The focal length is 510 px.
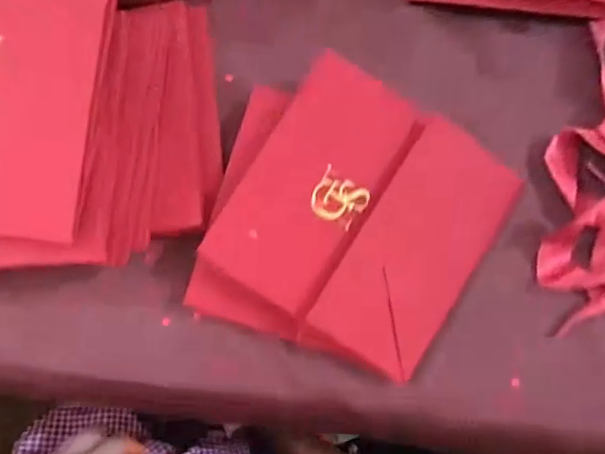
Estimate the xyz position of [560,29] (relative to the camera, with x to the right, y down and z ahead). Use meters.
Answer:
(0.151, -0.112, 0.334)

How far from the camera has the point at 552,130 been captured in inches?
12.58

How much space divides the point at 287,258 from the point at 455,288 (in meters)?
0.099

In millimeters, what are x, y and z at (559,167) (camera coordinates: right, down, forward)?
(148, -31, 314)

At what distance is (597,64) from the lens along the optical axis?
0.324 metres

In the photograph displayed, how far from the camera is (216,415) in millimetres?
324

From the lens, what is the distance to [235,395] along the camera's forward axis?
31.7 centimetres

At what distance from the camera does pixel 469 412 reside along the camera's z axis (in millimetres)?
289

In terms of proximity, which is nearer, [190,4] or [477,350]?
[477,350]

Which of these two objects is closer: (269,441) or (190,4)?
(190,4)

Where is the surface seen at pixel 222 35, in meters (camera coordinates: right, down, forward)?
(-0.052, -0.118, 0.346)

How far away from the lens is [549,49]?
0.333m

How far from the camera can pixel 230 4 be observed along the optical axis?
0.351 metres

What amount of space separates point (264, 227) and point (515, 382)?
0.561 feet

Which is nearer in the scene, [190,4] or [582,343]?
[582,343]

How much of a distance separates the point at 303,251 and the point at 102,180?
117 mm

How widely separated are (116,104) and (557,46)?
259mm

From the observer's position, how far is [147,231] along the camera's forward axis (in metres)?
0.297

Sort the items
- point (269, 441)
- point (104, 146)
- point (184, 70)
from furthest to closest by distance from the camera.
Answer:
point (269, 441) → point (184, 70) → point (104, 146)

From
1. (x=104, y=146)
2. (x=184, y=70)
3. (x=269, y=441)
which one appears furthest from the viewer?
(x=269, y=441)

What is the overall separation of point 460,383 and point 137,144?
0.756 feet

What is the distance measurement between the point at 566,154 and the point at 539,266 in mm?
66

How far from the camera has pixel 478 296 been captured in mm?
305
